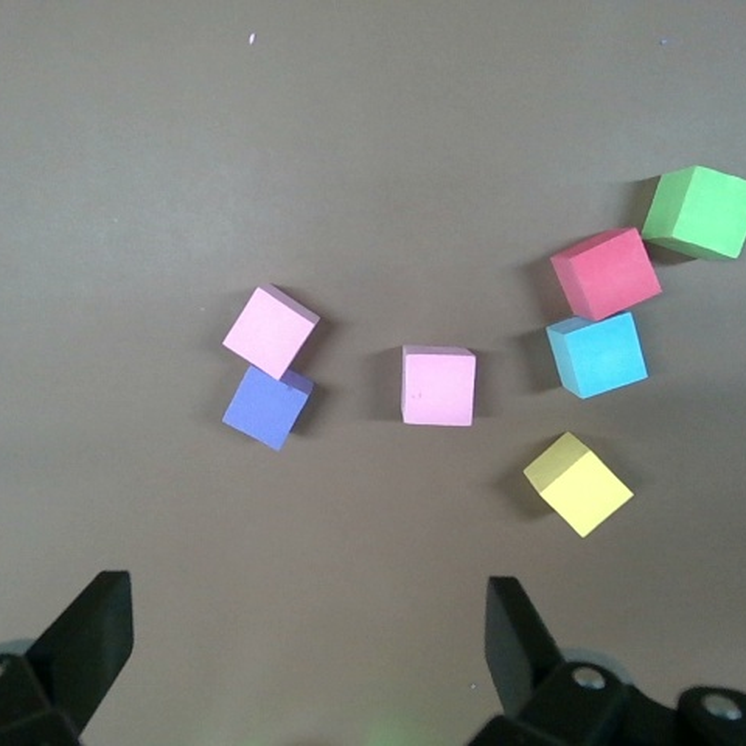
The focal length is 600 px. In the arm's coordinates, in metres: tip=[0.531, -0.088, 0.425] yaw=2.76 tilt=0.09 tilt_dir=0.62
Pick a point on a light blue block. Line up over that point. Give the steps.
Light blue block: at (597, 353)
Going straight down, the gripper lands at: (359, 370)
Error right in the image ~ 0.208 m
Error up in the image ~ 0.021 m
Image right, in the arm's axes = (cos(yaw), sin(yaw)) = (cos(2.76), sin(2.76)) = (-0.928, 0.372)
Image up, in the arm's axes = (-sin(yaw), cos(yaw)) = (-0.372, -0.928)
Move = error right * image right + error up * image up = 0.208 * (-0.928, 0.372) + 0.021 * (-0.372, -0.928) = (-0.201, 0.058) m
New position = tip + move = (0.531, -0.088) + (-0.201, 0.058) = (0.330, -0.030) m
Distance to move = sqrt((-0.201)**2 + 0.058**2) = 0.209 m
Lined up before moving (within 0.02 m)? 0.209 >= 0.02, so no
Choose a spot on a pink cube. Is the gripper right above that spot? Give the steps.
Pink cube: at (439, 373)
Going straight down, the gripper lands at: (359, 370)
Error right in the image ~ 0.071 m
Error up in the image ~ 0.005 m
Image right, in the arm's axes = (cos(yaw), sin(yaw)) = (cos(2.76), sin(2.76)) = (-0.928, 0.372)
Image up, in the arm's axes = (-sin(yaw), cos(yaw)) = (-0.372, -0.928)
Move = error right * image right + error up * image up = 0.071 * (-0.928, 0.372) + 0.005 * (-0.372, -0.928) = (-0.068, 0.022) m
New position = tip + move = (0.531, -0.088) + (-0.068, 0.022) = (0.463, -0.066) m
Distance to move = sqrt((-0.068)**2 + 0.022**2) = 0.071 m
Lined up (within 0.02 m)? 0.071 >= 0.02, so no
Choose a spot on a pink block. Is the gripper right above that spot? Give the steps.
Pink block: at (608, 275)
Going straight down, the gripper lands at: (359, 370)
Error right in the image ~ 0.213 m
Error up in the image ~ 0.088 m
Image right, in the arm's axes = (cos(yaw), sin(yaw)) = (cos(2.76), sin(2.76)) = (-0.928, 0.372)
Image up, in the arm's axes = (-sin(yaw), cos(yaw)) = (-0.372, -0.928)
Move = error right * image right + error up * image up = 0.213 * (-0.928, 0.372) + 0.088 * (-0.372, -0.928) = (-0.230, -0.002) m
New position = tip + move = (0.531, -0.088) + (-0.230, -0.002) = (0.301, -0.090) m
Distance to move = sqrt((-0.230)**2 + (-0.002)**2) = 0.230 m
Lined up (within 0.02 m)? 0.230 >= 0.02, so no
